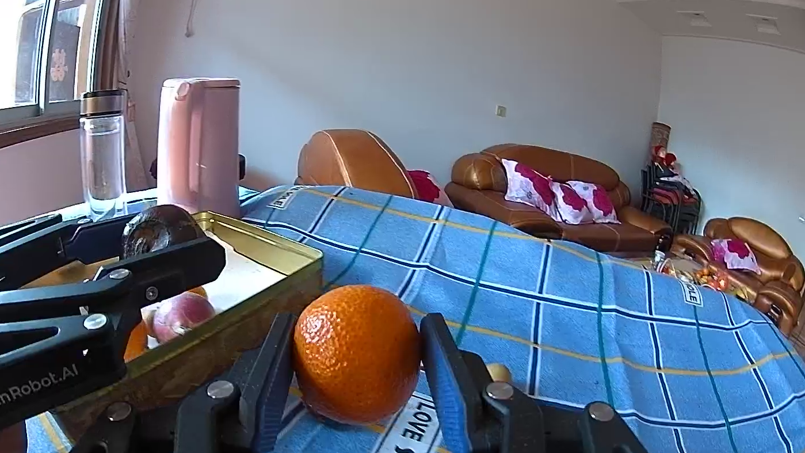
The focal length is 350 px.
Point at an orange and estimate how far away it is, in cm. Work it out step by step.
Location: (357, 339)
Opposite edges: (294, 354), (420, 354)
Span in the image = 420 - 294 = 126 px
Actual span ≈ 3.7 cm
Distance = focal length · actual span / span in the image = 350 · 3.7 / 126 = 10.3 cm
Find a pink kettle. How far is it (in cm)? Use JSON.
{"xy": [197, 124], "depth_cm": 41.8}
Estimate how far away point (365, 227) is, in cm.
47.8
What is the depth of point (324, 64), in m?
2.328
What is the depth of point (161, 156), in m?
0.461
